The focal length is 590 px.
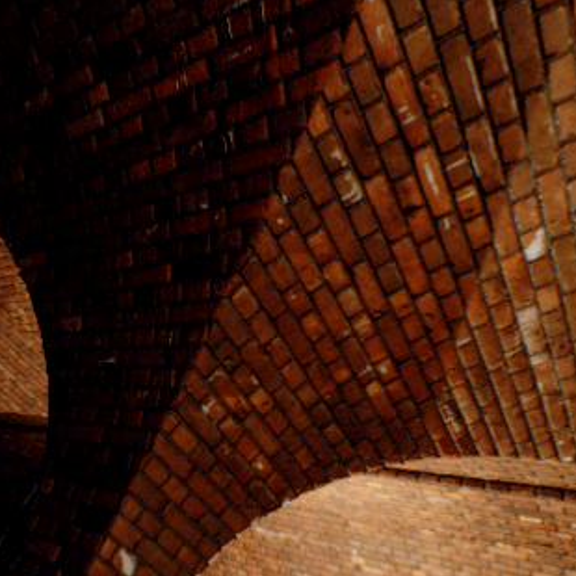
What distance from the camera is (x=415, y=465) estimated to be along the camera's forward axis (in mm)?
4611

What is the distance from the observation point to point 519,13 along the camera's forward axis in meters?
2.18

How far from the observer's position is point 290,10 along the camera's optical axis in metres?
2.21

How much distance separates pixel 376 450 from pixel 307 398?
0.61 metres

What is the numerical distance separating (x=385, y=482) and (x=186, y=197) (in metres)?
3.17

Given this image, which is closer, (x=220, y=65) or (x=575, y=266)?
(x=220, y=65)

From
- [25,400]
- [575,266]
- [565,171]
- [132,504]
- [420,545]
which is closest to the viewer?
[132,504]

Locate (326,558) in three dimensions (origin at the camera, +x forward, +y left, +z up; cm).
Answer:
(611, -39, -287)

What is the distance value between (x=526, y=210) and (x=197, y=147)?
1309 mm

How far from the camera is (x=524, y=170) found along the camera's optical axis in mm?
2504

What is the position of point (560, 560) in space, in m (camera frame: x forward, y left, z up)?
(4.82, -2.06, -2.14)

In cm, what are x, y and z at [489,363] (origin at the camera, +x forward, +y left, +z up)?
(307, -93, -39)

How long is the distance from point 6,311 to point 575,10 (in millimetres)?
4736

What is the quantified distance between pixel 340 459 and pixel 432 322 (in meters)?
0.83

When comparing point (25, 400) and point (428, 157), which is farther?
point (25, 400)

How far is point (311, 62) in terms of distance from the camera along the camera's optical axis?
2212 millimetres

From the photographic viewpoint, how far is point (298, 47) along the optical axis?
2229 millimetres

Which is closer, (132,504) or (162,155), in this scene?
(132,504)

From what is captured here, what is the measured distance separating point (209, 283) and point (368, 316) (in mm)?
741

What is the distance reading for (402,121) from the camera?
233 cm

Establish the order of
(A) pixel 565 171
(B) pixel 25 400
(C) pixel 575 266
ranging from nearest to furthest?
(A) pixel 565 171
(C) pixel 575 266
(B) pixel 25 400

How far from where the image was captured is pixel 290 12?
2215 mm

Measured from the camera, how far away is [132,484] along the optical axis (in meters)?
2.32
